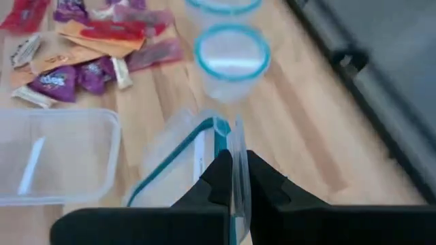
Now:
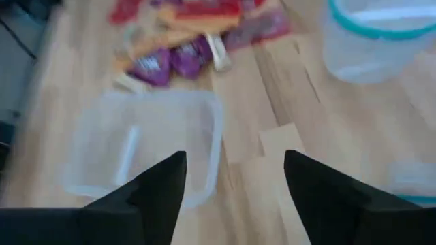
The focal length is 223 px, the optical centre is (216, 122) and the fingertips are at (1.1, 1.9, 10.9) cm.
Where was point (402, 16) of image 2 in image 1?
[239, 65]
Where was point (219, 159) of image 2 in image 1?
[117, 163]
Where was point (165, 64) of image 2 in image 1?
[70, 81]
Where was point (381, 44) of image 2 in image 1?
[225, 82]
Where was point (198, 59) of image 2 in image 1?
[103, 77]
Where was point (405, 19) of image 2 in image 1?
[239, 67]
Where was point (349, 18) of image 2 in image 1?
[206, 64]
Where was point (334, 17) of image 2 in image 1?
[199, 62]
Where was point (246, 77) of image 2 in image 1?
[145, 94]
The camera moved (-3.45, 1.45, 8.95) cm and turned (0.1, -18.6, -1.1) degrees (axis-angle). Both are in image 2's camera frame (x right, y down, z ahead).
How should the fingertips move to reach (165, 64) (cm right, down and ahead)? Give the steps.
Match in image 1: (70, 81)
Lens distortion: small
Without the rotation = (70, 81) rotated by (-0.1, 18.6, 1.1) degrees = (159, 85)
Shift in y = 85 - 64 = 21 px
Pixels from centre = 85 - 122 = -37 px
Depth = (focal length × move down - pixels from centre × move ahead) / shift = (223 × 1.45 - (-37) × 8.95) / 21 = (323.35 - (-331.15)) / 21 = 654.5 / 21 = 31.2 cm
Right of the camera = (x - centre x) × depth / focal length = (165 - 216) × 31.2 / 223 = -7.1 cm
Down from the camera = (y - centre y) × depth / focal length = (64 - 122) × 31.2 / 223 = -8.1 cm
Offset = (right, down, depth) - fingertips = (-7.1, -8.1, 31.2) - (1.1, 1.9, 10.9) = (-8.2, -10.0, 20.3) cm
Between the fingers? no
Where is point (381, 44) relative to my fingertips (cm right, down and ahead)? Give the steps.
Match in image 1: (225, 82)
Lens distortion: small
Without the rotation = (225, 82) rotated by (-0.1, 18.6, 1.1) degrees = (302, 81)
Shift in x = 302 - 381 = -79 px
Pixels from centre = 302 - 216 = 86 px
Depth = (focal length × move right - pixels from centre × move ahead) / shift = (223 × (-3.45) - 86 × 8.95) / (-79) = (-769.35 - 769.7) / (-79) = -1539.05 / (-79) = 19.5 cm
Right of the camera ≈ 14.7 cm
Down from the camera ≈ -7.0 cm
Offset = (right, down, depth) - fingertips = (14.7, -7.0, 19.5) - (1.1, 1.9, 10.9) = (13.6, -8.9, 8.6) cm
Between the fingers? no
